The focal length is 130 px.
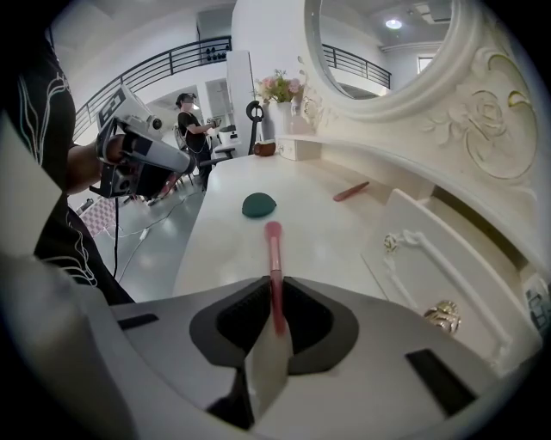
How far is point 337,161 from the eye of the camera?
0.383 meters

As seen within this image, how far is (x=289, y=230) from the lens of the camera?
166 millimetres

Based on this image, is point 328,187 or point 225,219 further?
point 328,187

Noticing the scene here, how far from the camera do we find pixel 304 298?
77 mm

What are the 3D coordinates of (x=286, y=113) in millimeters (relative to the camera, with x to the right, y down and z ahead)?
(38, -469, 504)

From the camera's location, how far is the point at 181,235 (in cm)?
136.0

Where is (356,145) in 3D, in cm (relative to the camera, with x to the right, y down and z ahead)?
(13.0, -11.5, 18.0)

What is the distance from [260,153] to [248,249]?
511 millimetres

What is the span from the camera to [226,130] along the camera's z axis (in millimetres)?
2306

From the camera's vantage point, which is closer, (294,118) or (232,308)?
(232,308)

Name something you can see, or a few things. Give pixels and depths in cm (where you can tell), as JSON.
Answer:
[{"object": "brush", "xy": [274, 250], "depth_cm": 13.5}, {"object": "gold knob", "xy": [443, 317]}]

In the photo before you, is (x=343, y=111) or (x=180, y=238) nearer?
(x=343, y=111)

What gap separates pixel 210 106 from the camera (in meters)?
2.300

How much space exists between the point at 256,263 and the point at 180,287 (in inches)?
3.46

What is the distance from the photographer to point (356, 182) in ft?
0.873

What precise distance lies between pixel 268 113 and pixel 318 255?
1226 mm

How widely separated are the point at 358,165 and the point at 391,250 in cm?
30.8

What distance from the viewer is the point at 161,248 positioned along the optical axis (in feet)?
3.938
